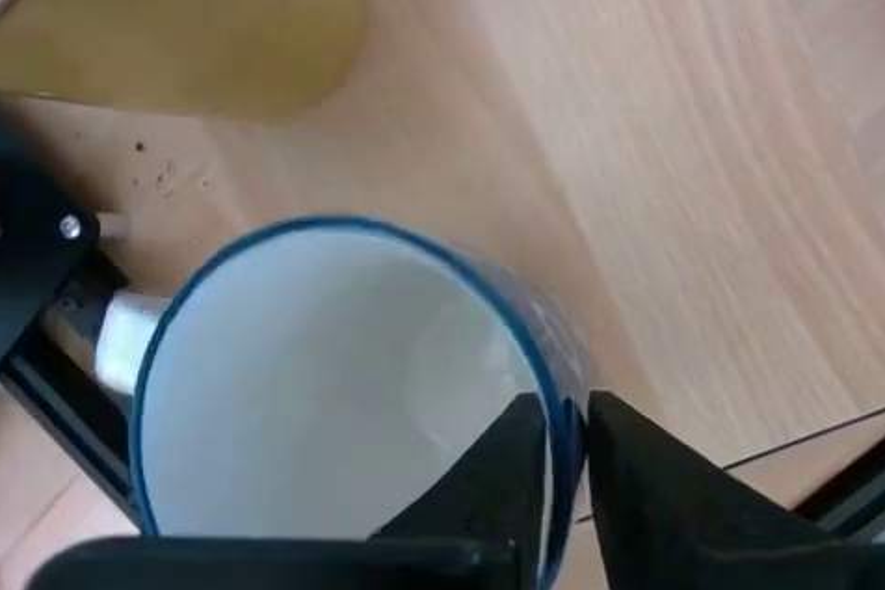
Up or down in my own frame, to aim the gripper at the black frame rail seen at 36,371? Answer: Down.
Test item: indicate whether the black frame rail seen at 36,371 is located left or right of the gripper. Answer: Left.
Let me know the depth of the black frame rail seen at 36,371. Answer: About 29.6 centimeters.
